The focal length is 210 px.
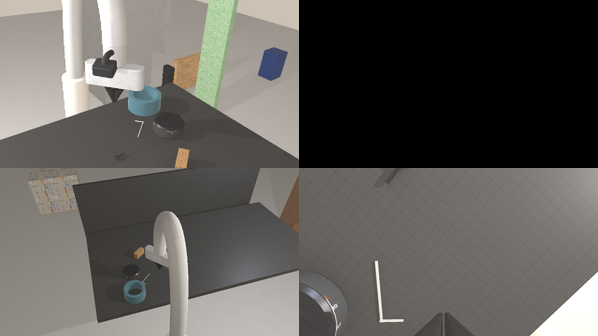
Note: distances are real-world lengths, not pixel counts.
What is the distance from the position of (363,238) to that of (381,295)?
63 mm

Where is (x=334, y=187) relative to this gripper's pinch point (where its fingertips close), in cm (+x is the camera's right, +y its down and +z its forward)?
(-10.6, -10.5, 6.6)

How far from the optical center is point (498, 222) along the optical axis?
20.6 centimetres

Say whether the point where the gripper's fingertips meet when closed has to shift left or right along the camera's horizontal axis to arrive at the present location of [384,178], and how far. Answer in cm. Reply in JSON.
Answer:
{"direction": "left", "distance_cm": 5.8}

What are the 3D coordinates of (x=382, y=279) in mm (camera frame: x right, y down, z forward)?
(-69, 29, 217)

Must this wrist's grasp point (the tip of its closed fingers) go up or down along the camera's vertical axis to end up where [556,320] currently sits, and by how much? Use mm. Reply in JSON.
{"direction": "down", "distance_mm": 363}

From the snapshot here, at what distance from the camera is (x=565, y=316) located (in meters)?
1.215

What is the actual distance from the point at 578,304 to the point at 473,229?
4.193ft

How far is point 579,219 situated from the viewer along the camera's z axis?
208mm

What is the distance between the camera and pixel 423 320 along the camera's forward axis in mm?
228

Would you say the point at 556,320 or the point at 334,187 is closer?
the point at 334,187

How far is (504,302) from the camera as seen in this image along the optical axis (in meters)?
0.226

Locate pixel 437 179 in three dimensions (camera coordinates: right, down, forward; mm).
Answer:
(-10, -69, 196)

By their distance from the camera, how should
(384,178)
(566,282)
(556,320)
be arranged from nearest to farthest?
(384,178), (566,282), (556,320)

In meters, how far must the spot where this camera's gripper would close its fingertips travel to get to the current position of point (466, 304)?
0.100

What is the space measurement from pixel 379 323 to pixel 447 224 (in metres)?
0.133

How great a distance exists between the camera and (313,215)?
0.657ft

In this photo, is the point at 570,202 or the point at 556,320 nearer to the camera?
the point at 570,202

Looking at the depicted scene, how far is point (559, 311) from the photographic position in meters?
1.206

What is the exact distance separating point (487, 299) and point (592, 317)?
4.364ft

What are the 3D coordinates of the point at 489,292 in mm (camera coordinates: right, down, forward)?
(44, 44, 223)

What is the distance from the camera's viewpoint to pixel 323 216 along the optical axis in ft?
0.658

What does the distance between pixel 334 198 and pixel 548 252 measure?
221mm

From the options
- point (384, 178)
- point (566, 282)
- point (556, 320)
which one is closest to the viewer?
point (384, 178)

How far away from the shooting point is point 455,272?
0.217 meters

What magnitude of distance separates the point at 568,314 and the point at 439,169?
4.350ft

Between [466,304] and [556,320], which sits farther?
[556,320]
